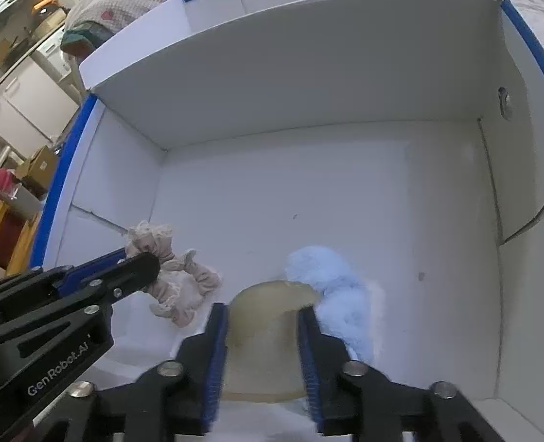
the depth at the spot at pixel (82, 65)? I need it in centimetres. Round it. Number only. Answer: 22
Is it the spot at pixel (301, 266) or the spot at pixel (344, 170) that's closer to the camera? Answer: spot at pixel (301, 266)
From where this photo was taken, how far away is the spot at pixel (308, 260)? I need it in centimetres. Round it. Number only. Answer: 17
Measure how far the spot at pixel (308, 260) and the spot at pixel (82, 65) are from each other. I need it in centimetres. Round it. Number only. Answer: 27
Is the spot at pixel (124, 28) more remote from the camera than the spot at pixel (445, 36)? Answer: yes
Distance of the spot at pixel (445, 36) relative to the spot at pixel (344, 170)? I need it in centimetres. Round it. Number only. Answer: 13
